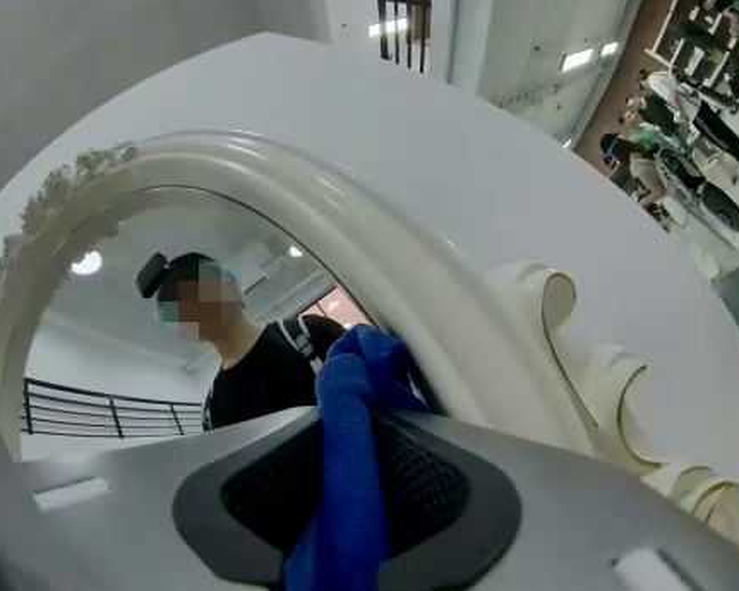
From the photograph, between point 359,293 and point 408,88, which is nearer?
point 359,293

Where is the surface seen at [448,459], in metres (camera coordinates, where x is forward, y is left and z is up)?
(0.067, -0.023, -0.047)

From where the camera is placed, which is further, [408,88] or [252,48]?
[252,48]

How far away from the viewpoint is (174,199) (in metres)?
0.205

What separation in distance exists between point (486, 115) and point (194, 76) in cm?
59.2

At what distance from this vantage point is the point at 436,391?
4.32 inches

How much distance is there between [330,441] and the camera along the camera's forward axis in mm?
89

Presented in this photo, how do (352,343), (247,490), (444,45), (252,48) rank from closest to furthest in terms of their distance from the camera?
1. (247,490)
2. (352,343)
3. (252,48)
4. (444,45)

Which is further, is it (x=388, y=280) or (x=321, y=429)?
(x=388, y=280)

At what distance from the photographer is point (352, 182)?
0.464ft

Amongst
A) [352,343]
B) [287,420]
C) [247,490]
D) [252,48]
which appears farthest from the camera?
[252,48]

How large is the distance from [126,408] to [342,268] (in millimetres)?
5224

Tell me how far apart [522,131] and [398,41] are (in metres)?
3.061

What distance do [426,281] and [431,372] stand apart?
41mm

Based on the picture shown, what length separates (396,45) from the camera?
2050 mm

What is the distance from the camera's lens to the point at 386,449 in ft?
0.300

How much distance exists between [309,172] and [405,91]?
221 mm

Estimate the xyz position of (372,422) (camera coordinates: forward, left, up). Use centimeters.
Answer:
(9.9, -0.2, -5.1)

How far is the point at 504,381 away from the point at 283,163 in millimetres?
173

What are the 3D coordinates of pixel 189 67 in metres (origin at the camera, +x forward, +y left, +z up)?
(0.420, 0.448, 0.571)

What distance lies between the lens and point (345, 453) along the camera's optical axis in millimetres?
86

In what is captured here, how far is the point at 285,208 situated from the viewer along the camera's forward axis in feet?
0.495

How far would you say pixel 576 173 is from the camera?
0.198 m
